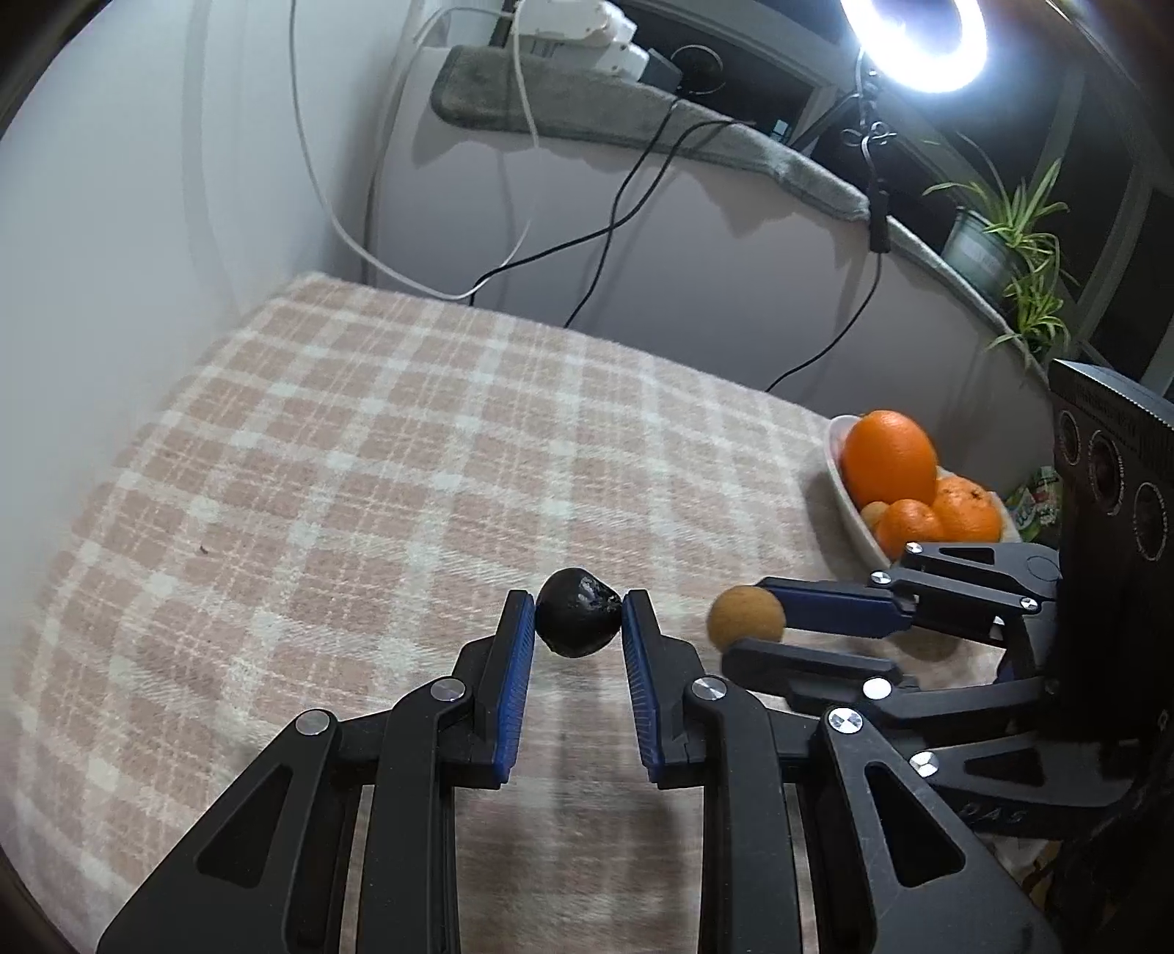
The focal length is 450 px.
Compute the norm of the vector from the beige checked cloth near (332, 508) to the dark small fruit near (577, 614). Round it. ~11 centimetres
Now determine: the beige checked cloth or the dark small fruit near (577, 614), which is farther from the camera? the beige checked cloth
